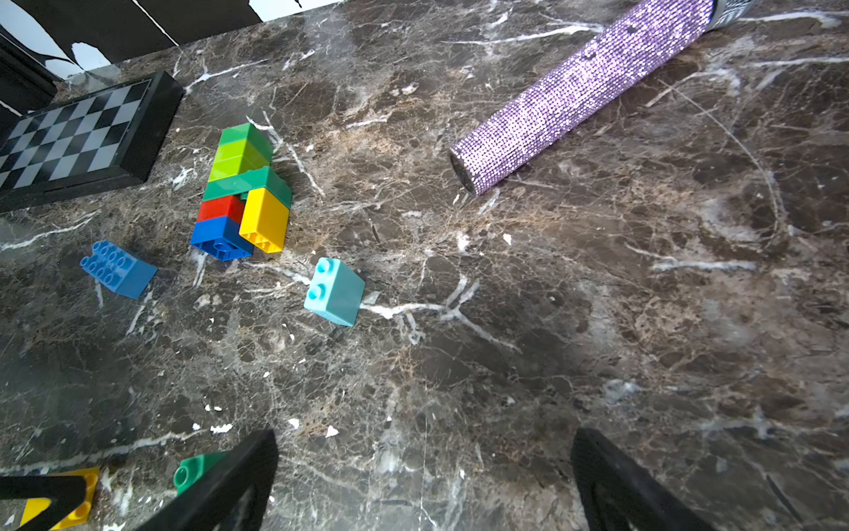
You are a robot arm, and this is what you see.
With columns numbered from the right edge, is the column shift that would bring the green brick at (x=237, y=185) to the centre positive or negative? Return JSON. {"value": "negative"}
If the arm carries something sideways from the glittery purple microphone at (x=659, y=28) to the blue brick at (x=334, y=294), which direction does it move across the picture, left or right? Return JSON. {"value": "left"}
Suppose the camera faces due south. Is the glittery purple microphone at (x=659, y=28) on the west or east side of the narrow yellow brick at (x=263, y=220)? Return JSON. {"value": "west"}
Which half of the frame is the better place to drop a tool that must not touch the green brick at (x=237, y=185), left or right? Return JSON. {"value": "right"}
